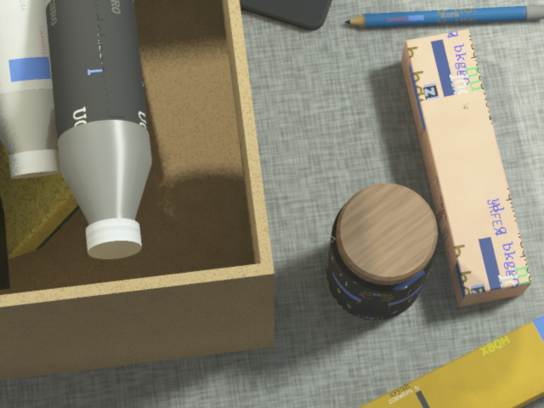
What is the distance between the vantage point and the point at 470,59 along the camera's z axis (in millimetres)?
1006

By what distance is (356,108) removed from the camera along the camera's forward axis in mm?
1038

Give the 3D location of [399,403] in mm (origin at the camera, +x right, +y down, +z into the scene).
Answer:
(81, 127, 945)

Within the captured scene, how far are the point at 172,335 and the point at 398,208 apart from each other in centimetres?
15.8

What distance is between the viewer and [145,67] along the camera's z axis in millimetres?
1043

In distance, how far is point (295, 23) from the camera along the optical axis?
1048mm

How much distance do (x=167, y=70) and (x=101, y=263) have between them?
0.145 metres

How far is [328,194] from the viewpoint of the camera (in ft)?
3.351

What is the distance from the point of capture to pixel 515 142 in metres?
1.031

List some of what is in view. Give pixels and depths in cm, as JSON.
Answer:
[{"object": "bottle", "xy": [26, 90], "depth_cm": 87.3}, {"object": "jar", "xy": [381, 251], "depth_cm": 89.0}]

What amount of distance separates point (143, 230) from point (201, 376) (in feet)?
0.352

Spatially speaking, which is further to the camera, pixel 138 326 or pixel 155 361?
pixel 155 361

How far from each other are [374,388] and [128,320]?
0.209 metres

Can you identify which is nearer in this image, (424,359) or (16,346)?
(16,346)

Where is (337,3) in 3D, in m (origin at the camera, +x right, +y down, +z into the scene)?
(0.047, -0.143, 1.059)

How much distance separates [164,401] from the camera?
3.226 feet

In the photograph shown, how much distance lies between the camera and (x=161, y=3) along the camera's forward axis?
105.6 centimetres

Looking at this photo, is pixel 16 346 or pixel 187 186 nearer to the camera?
pixel 16 346
